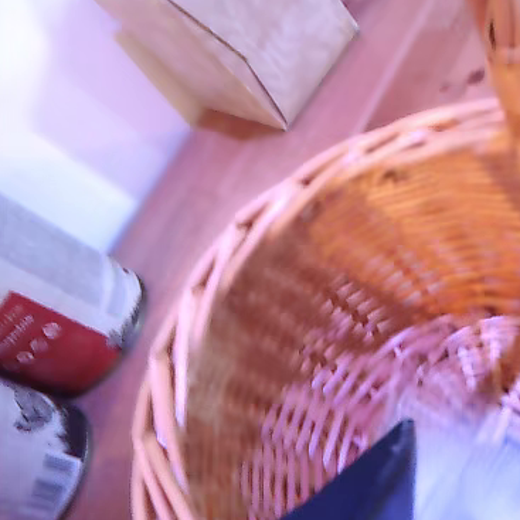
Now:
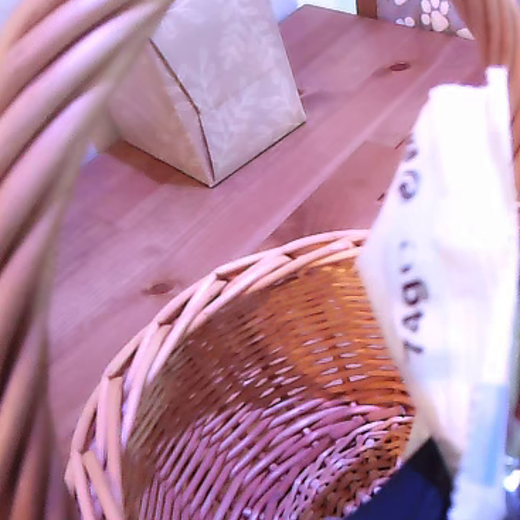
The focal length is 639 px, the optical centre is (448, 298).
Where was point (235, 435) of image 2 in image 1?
[326, 369]
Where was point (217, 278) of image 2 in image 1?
[238, 226]
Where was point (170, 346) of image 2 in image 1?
[207, 310]
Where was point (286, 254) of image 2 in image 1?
[301, 182]
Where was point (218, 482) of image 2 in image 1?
[321, 417]
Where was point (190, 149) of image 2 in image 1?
[253, 99]
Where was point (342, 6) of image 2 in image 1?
out of view
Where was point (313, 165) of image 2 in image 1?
[374, 75]
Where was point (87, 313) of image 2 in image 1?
hidden
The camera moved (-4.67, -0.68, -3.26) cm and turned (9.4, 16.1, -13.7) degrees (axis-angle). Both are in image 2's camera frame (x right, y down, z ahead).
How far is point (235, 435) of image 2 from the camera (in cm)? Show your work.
In image 1: (326, 369)
Lens distortion: small
Corrected for the turn = (326, 369) rotated by (-9.4, -16.1, 13.7) degrees = (88, 432)
Parallax in x = 88 - 235 = -147 px
Pixels from centre = 88 - 448 = -360 px
Depth = (focal length * move right - pixels from centre * move ahead) / parallax = (639 * (-4.67) - (-360) * (-3.26)) / (-147) = (-2984.13 - 1173.6) / (-147) = -4157.73 / (-147) = 28.3 cm
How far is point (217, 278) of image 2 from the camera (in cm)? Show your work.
In image 1: (238, 226)
Lens distortion: small
Corrected for the turn = (238, 226) rotated by (-9.4, -16.1, 13.7) degrees = (33, 251)
Parallax in x = 33 - 217 = -184 px
Pixels from centre = 33 - 448 = -415 px
Depth = (focal length * move right - pixels from centre * move ahead) / parallax = (639 * (-4.67) - (-415) * (-3.26)) / (-184) = (-2984.13 - 1352.9) / (-184) = -4337.03 / (-184) = 23.6 cm
